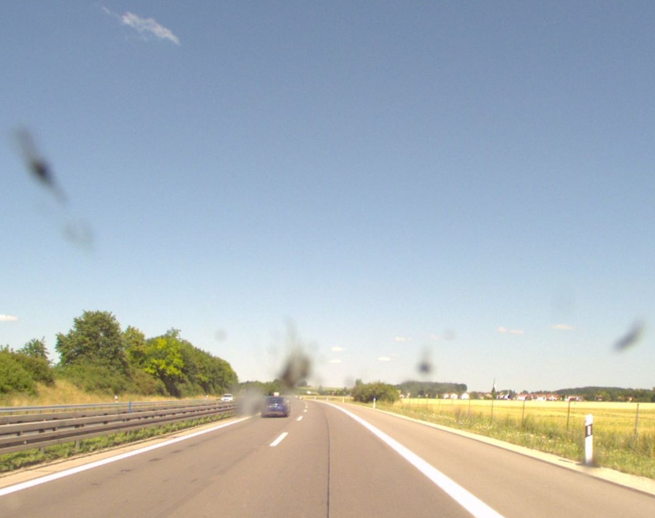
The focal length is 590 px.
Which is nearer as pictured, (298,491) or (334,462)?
(298,491)

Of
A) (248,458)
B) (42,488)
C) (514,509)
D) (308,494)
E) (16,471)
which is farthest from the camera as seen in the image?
(248,458)

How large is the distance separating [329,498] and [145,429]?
14514 millimetres

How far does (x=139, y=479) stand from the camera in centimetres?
1042

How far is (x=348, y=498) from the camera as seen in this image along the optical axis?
813 cm

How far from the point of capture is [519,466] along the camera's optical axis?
11.5 meters

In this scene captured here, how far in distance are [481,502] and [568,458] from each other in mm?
7101

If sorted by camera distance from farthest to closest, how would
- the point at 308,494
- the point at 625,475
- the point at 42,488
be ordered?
the point at 625,475 > the point at 42,488 > the point at 308,494

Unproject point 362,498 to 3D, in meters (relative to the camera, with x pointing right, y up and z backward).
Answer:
(0.51, -3.35, -8.06)

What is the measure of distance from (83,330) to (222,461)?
228 ft

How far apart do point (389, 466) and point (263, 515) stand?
5238mm

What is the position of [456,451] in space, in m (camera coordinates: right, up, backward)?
(3.31, -4.80, -14.56)

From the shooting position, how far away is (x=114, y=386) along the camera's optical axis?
7086 centimetres

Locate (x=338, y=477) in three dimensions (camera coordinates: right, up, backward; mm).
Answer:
(206, -3824, -10082)

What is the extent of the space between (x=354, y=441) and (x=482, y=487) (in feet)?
31.0

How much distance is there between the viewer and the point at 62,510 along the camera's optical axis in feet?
24.8

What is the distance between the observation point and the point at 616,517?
6.50m

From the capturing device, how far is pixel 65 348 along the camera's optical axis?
73.6 m

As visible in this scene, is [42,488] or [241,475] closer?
[42,488]

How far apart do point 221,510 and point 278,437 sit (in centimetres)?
1303

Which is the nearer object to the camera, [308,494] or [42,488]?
[308,494]

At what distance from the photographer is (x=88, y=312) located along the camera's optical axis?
3073 inches

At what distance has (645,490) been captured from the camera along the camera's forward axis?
8.43 metres
